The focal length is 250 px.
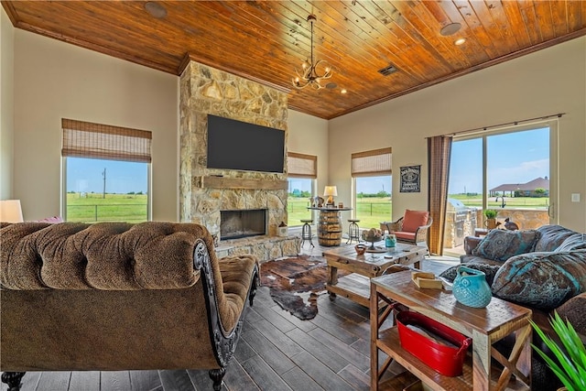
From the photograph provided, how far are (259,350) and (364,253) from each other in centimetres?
146

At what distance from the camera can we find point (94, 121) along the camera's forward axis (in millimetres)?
3664

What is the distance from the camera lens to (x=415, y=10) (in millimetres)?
2842

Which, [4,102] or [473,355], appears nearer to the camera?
[473,355]

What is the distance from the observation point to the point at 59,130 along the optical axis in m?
3.44

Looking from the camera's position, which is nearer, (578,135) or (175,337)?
(175,337)

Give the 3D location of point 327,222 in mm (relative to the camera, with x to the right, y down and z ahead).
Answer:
(756, 605, 5406)

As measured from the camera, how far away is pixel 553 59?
3443 mm

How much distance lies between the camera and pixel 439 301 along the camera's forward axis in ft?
3.72

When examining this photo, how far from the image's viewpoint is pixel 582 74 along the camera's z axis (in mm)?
3248

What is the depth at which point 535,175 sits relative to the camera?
12.5ft

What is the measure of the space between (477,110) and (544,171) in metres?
1.36

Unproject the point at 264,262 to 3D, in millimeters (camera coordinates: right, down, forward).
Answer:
(-487, 1129, 4148)

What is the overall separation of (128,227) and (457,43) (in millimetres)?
4486

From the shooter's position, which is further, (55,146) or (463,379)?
(55,146)

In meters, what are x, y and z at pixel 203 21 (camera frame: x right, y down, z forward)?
(-1.10, -2.15, 3.03)

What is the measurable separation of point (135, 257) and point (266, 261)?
3390 mm

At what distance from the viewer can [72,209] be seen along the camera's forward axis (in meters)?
3.62

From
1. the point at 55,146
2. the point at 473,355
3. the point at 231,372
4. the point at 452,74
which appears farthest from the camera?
the point at 452,74

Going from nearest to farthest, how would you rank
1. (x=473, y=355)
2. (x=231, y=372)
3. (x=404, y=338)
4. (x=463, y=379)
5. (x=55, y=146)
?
(x=473, y=355) → (x=463, y=379) → (x=404, y=338) → (x=231, y=372) → (x=55, y=146)

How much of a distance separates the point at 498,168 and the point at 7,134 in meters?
7.05

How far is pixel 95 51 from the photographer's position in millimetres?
3635

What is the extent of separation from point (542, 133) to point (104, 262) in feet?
17.7
